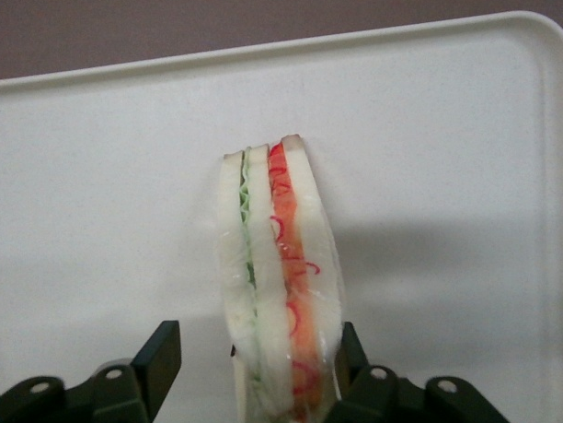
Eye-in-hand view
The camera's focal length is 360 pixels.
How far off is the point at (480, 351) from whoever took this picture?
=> Roughly 0.221 metres
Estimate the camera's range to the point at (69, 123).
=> Roughly 0.213 metres
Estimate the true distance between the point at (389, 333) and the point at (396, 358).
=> Roughly 0.018 metres
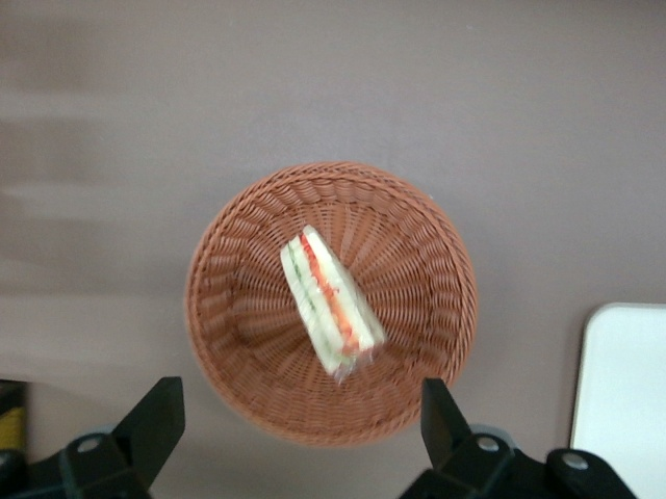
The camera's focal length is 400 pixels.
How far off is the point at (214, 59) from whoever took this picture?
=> Roughly 0.433 metres
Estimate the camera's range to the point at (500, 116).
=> Roughly 0.439 metres
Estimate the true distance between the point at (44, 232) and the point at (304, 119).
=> Roughly 0.321 metres
